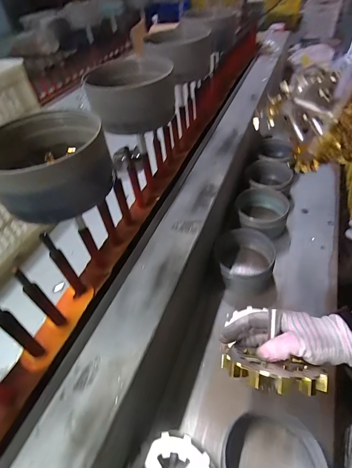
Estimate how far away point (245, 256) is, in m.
0.62
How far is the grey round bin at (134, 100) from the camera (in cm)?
44.0
